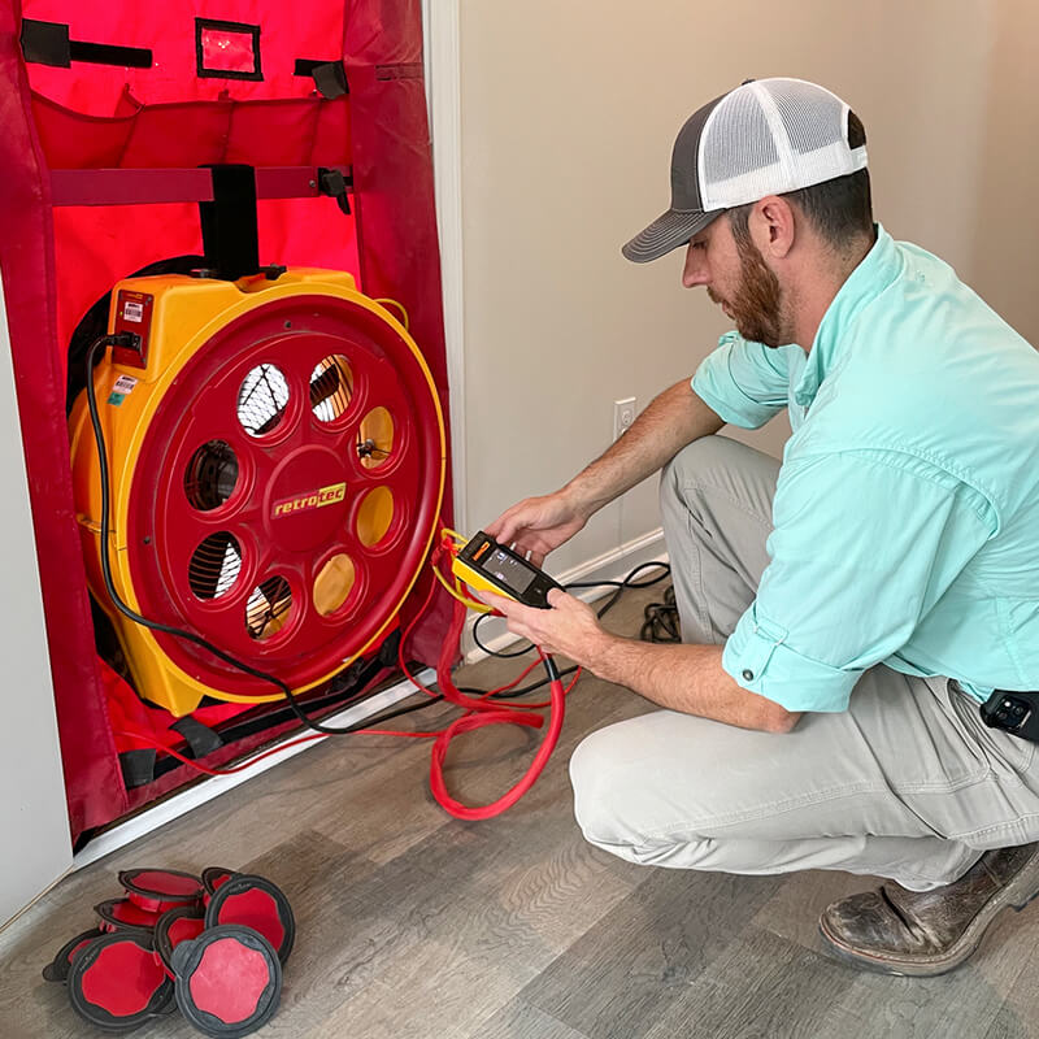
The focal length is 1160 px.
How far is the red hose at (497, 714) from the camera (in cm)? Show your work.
Edge pixels: (463, 607), (447, 815)
Physical span ≈ 35.8 cm
Span in pixels = √((463 - 447)² + (815 - 607)²) = 209 px
Distance = focal length × physical span / span in pixels = 1160 × 35.8 / 209 = 198.7 cm
